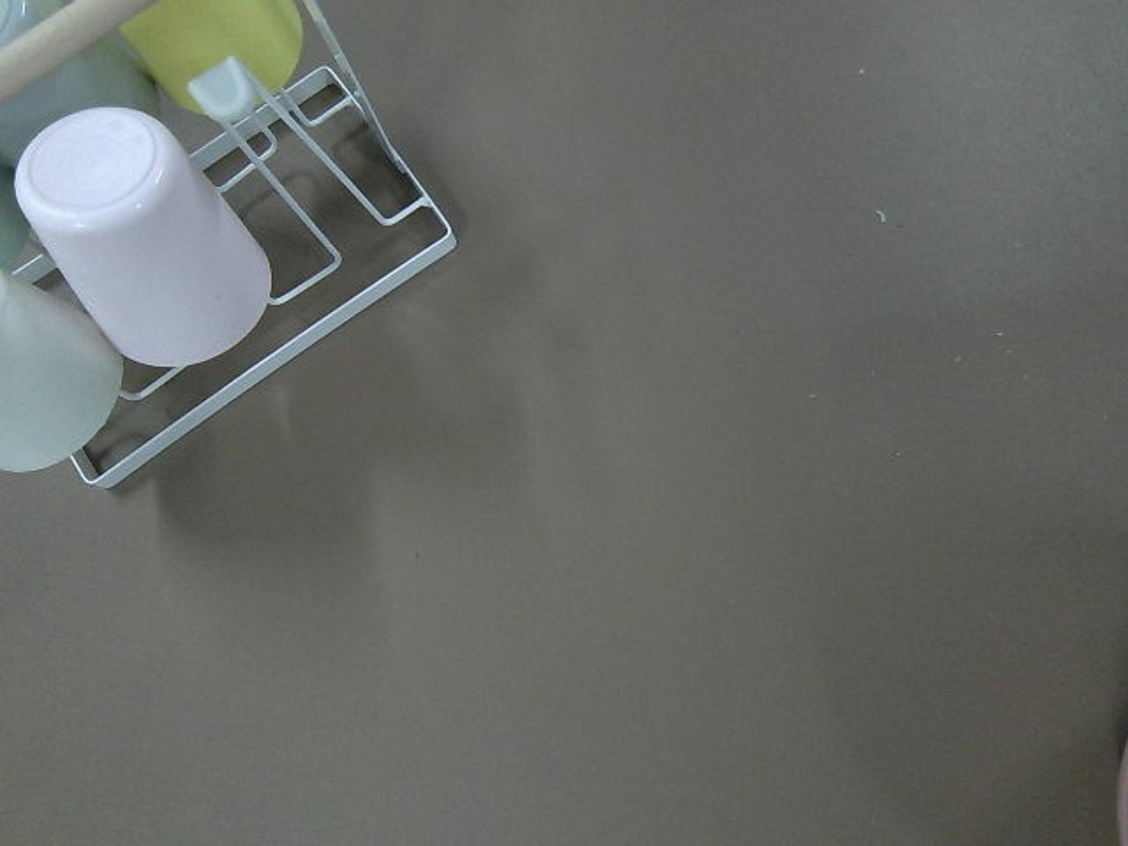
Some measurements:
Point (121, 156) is 15.8 cm above the table.
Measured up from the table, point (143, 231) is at 14.8 cm.
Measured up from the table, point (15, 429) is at 10.8 cm.
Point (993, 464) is 0.0 cm above the table.
